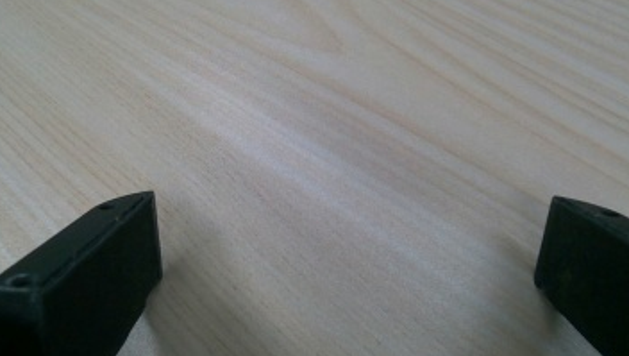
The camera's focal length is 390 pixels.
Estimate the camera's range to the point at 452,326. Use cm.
9.2 cm
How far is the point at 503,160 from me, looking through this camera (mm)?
112 mm
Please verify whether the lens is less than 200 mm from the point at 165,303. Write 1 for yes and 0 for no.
1
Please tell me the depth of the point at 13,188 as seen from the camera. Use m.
0.106 m
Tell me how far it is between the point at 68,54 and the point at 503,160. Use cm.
14.2 cm
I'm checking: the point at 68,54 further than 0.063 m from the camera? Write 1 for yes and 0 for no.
1
